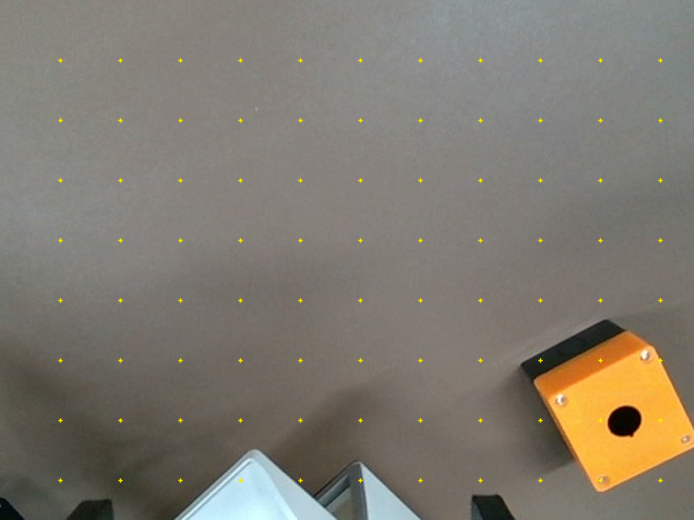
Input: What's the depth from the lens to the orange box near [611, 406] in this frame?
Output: 37.9 cm, roughly.
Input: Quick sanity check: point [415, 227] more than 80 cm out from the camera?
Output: Nope.
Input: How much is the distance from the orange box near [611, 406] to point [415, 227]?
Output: About 17.0 cm, straight-line.
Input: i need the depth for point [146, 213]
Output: Roughly 41.9 cm.
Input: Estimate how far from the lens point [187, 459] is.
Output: I'd say 45.1 cm.
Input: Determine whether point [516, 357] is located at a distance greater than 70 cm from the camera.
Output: Nope.
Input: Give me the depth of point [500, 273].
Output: Roughly 42.9 cm from the viewpoint.
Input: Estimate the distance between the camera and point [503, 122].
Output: It's about 41.1 cm away.
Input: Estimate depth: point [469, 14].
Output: I'd say 39.9 cm.
